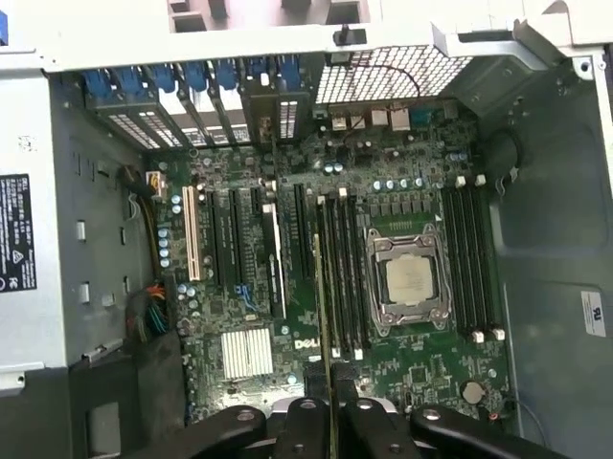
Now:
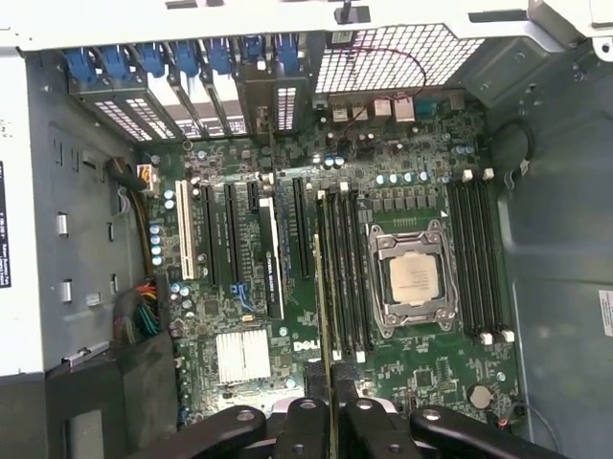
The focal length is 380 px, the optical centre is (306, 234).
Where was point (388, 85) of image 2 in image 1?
[384, 96]
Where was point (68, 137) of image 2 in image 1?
[85, 148]
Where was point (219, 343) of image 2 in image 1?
[224, 341]
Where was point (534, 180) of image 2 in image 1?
[524, 186]
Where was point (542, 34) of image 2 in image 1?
[527, 53]
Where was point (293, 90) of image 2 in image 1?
[295, 103]
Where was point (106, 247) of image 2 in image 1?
[119, 250]
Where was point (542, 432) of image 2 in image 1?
[531, 426]
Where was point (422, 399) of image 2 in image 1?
[417, 394]
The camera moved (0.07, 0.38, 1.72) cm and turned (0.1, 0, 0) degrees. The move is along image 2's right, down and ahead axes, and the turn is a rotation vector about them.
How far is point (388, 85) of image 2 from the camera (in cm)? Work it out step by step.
Match in image 1: (384, 96)
Lens distortion: small
With the camera's turn undone = (384, 96) rotated by (-0.1, 0, 0) degrees = (384, 97)
Shift in y = 97 − 85 = 12 px
Pixels from centre = 97 − 234 = -137 px
Depth = (focal length × move down − pixels from centre × move ahead) / shift = (380 × 0.38 − (-137) × 1.72) / 12 = (144.4 − (-235.64)) / 12 = 380.04 / 12 = 31.7 cm
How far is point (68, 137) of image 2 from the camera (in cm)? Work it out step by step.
Match in image 1: (85, 148)
Lens distortion: small
With the camera's turn undone = (85, 148) rotated by (-0.1, 0, 0) degrees = (85, 149)
Shift in x = 85 − 68 = 17 px
Pixels from centre = 85 − 306 = -221 px
Depth = (focal length × move right − pixels from centre × move ahead) / shift = (380 × 0.07 − (-221) × 1.72) / 17 = (26.6 − (-380.12)) / 17 = 406.72 / 17 = 23.9 cm
